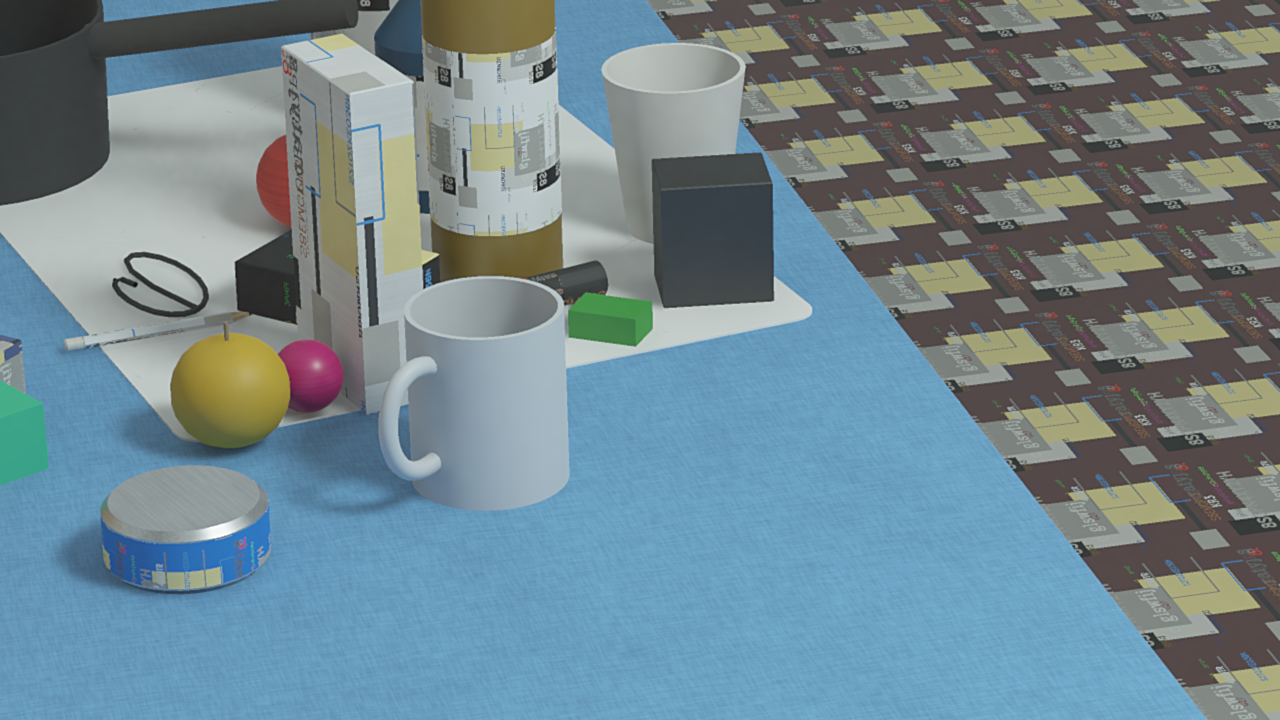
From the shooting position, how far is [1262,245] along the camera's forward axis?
15.788ft

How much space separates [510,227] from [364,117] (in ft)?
0.69

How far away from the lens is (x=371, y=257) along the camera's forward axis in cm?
245.9

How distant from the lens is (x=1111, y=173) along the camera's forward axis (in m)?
5.01

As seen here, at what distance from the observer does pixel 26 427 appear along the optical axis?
2.43m

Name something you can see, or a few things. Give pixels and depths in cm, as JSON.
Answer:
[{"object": "cup", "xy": [668, 114], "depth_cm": 265.6}]

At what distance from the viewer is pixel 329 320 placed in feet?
8.24

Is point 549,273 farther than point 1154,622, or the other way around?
point 1154,622

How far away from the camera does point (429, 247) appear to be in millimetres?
2707

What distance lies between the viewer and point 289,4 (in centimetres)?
275.2

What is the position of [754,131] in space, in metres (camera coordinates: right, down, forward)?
(0.128, -0.256, 5.147)

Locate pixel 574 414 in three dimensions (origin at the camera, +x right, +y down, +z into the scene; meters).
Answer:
(-0.035, 0.030, 2.491)

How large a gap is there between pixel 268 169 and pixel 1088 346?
1.99 m

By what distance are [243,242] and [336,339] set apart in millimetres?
232

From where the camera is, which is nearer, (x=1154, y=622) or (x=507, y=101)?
(x=507, y=101)

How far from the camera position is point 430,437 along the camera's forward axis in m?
2.38

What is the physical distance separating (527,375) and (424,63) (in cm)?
30.7

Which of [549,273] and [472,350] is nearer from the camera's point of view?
[472,350]
